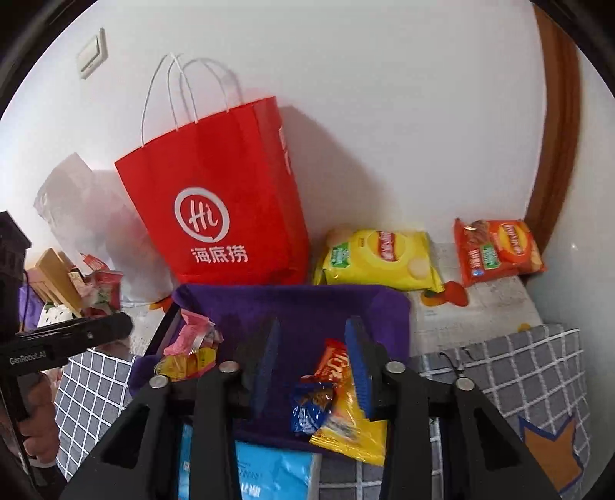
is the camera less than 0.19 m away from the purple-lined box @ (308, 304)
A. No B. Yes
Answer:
A. No
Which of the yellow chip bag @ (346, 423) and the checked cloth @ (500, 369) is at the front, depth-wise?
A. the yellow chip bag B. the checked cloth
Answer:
A. the yellow chip bag
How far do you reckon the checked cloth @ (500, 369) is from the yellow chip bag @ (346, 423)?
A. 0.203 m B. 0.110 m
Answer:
A. 0.203 m
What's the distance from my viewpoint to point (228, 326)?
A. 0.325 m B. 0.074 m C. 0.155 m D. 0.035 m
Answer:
A. 0.325 m
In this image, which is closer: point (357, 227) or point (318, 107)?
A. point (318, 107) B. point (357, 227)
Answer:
A. point (318, 107)
